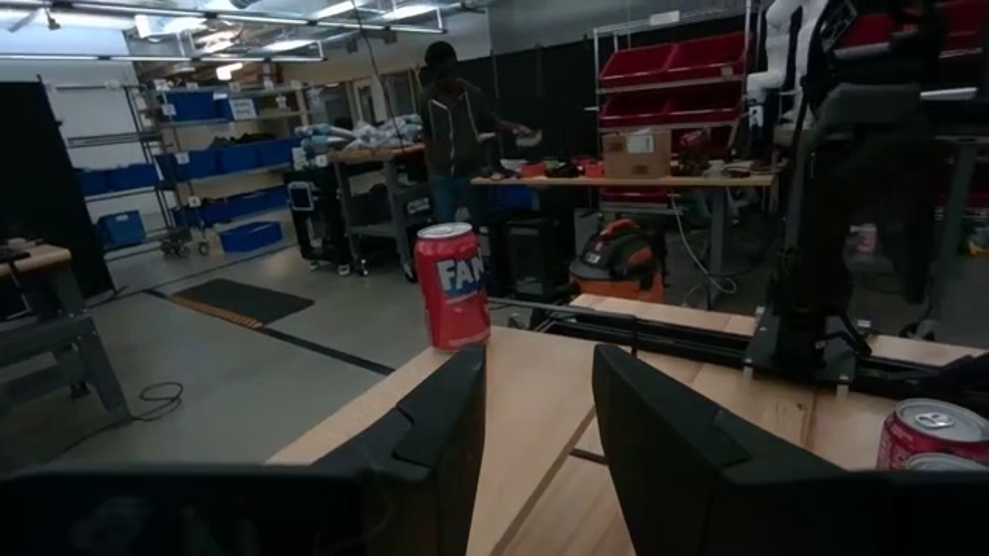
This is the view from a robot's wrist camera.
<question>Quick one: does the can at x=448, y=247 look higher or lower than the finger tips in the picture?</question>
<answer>Higher.</answer>
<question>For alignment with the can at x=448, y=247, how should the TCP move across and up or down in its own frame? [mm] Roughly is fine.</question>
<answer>58mm left, 75mm down.</answer>
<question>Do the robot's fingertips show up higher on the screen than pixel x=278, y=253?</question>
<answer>No.</answer>
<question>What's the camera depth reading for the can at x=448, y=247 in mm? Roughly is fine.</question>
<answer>471mm.</answer>
